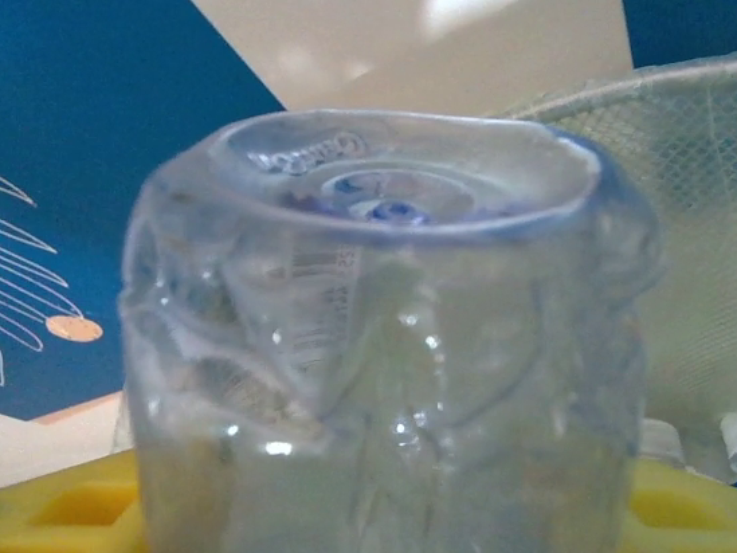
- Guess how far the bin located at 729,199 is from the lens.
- 15.1 centimetres
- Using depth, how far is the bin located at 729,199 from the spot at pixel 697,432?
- 16.1 centimetres
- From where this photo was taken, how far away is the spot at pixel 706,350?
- 21.4 centimetres
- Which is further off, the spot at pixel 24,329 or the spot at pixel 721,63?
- The spot at pixel 24,329
